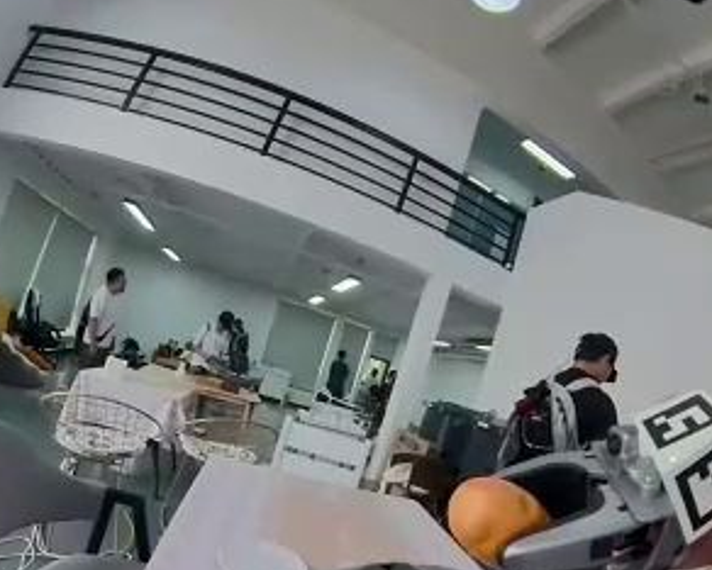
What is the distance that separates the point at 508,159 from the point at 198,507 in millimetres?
6336

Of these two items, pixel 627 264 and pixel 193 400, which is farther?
pixel 627 264

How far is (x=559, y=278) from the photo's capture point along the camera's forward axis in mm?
3504

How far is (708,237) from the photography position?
86.25 inches

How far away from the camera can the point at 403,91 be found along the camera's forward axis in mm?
4339

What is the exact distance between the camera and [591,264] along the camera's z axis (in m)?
3.20

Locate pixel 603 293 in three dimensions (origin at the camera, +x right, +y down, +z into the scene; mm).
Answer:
(2204, -22, 2928)

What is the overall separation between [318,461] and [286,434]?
0.17 metres

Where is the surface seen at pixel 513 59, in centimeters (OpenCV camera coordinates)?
(205.0, -321.9, 470.2)

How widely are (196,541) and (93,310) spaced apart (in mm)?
3969

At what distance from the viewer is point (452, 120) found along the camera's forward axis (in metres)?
4.50

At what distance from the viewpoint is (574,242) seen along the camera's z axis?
3515 millimetres

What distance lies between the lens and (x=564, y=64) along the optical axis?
4.77 m

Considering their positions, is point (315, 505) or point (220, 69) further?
point (220, 69)

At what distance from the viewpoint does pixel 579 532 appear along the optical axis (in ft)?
0.56

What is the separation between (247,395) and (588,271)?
154.41 inches

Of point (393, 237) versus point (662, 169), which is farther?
point (662, 169)

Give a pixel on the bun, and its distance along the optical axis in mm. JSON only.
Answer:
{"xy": [496, 515], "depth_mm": 201}
